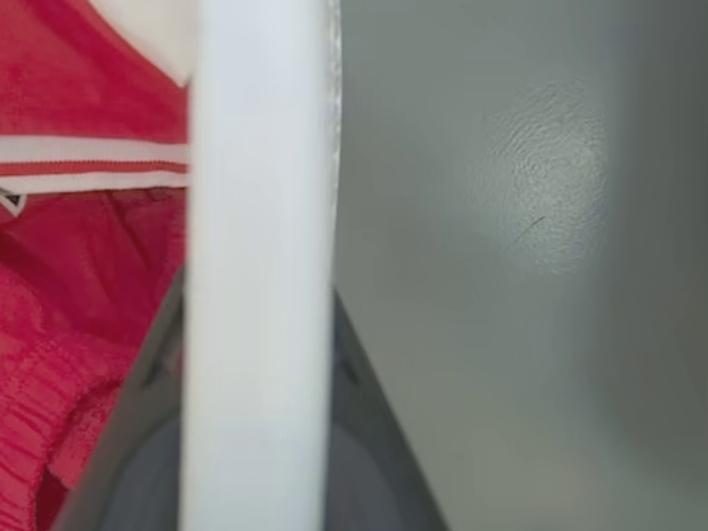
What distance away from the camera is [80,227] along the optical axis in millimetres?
163

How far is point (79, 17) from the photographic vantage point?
14.9 centimetres

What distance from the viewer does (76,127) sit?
14.5 centimetres

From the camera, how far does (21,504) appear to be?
14.5cm

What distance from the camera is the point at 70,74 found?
0.14m

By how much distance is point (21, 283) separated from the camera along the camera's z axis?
14.6 centimetres

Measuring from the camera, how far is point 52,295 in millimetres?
153

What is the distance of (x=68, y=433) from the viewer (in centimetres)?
14.8
